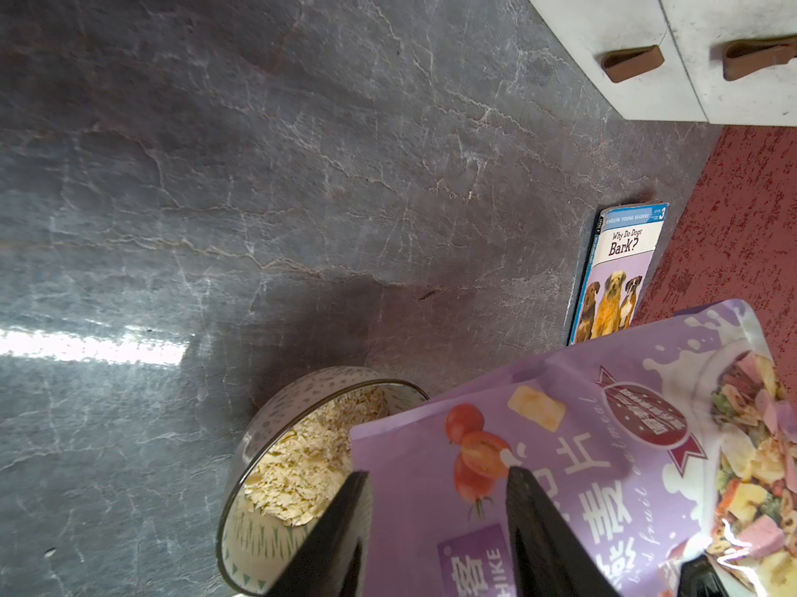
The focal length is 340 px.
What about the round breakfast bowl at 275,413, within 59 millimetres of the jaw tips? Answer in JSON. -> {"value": false}
